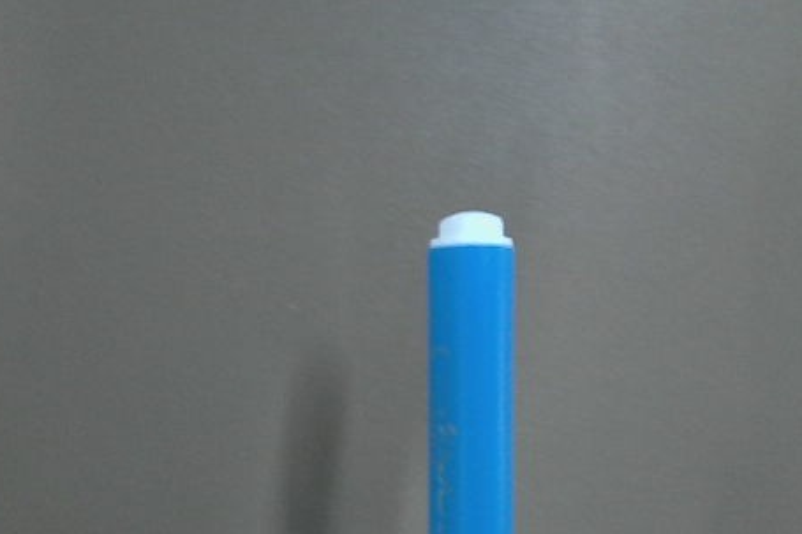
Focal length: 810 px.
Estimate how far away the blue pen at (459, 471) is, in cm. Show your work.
True size ~ 1.4 cm
Opposite edges: (430, 471), (512, 471)
Size in the image = 512 - 430 = 82 px
Depth = focal length * true size / size in the image = 810 * 1.4 / 82 = 13.8 cm
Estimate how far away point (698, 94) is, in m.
0.241
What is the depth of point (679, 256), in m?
0.239
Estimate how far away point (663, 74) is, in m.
0.240
